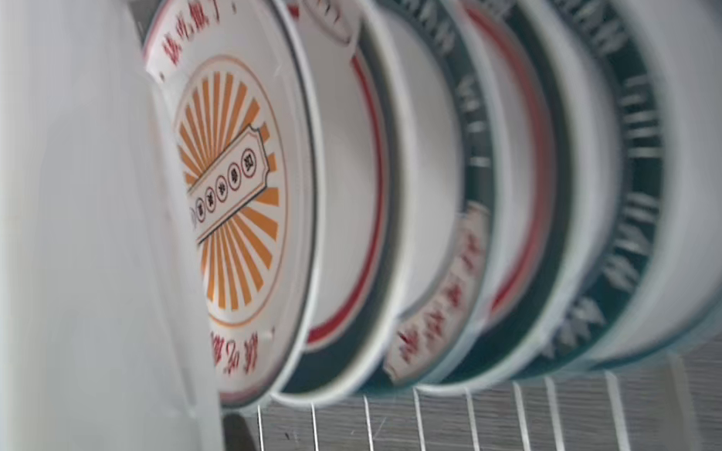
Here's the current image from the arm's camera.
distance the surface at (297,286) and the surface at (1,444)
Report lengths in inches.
roughly 4.4 inches
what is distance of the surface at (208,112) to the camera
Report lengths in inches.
roughly 9.0 inches
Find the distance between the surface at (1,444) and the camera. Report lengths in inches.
roughly 2.4 inches
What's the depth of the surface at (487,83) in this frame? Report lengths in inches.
roughly 6.9 inches
